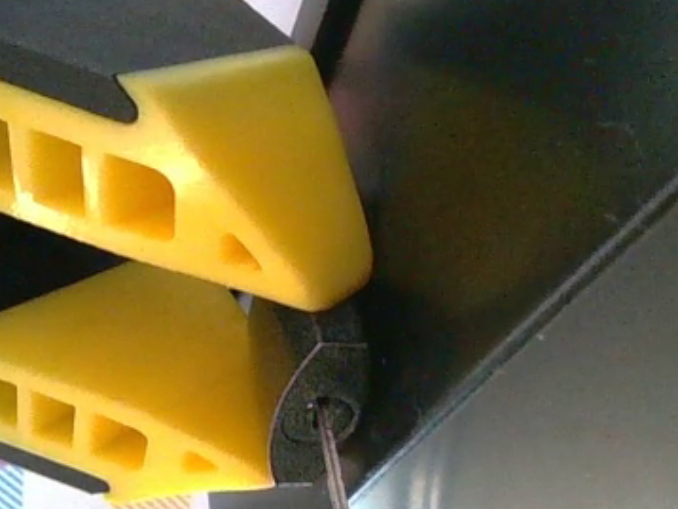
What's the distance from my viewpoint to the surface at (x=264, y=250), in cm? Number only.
9.7
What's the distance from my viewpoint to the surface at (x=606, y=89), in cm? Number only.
7.0
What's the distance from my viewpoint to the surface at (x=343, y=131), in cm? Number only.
12.5
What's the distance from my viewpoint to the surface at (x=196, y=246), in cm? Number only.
9.9
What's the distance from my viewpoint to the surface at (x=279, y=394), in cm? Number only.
10.6
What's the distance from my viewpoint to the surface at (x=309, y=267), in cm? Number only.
9.9
